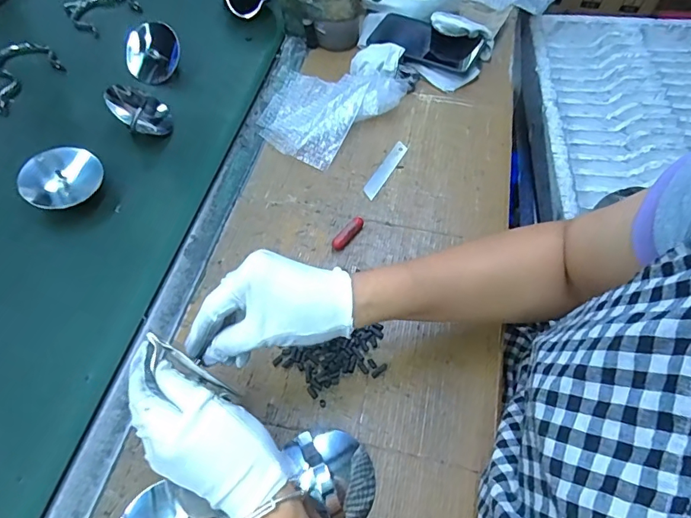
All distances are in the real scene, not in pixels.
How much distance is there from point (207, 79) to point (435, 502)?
2.031 feet

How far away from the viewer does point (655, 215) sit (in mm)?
264

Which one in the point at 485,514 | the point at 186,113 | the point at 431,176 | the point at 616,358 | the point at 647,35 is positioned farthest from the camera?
the point at 647,35

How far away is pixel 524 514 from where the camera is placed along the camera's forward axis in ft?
0.871

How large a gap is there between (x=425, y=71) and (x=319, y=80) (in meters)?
0.155

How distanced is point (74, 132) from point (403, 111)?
438 millimetres

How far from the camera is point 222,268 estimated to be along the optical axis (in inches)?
19.73

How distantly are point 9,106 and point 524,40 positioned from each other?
81.7 centimetres

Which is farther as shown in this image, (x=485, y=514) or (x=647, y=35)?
(x=647, y=35)

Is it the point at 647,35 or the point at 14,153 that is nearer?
the point at 14,153

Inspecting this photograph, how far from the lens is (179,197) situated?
56.1 cm

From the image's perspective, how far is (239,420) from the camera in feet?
1.075

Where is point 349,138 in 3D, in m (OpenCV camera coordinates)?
(0.006, -0.159, 0.618)

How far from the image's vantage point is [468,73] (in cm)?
66.7

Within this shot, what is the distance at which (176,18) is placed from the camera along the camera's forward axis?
0.764 meters

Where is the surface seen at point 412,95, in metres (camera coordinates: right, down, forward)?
(0.094, -0.230, 0.657)

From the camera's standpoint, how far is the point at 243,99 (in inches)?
25.90

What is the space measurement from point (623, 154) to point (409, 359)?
528 mm

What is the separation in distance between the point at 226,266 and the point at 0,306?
22.3 centimetres

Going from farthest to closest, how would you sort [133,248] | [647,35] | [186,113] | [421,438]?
1. [647,35]
2. [186,113]
3. [133,248]
4. [421,438]

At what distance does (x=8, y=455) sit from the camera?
399mm

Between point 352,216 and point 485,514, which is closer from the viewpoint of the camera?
point 485,514

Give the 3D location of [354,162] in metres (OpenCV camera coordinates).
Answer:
(0.011, -0.122, 0.593)
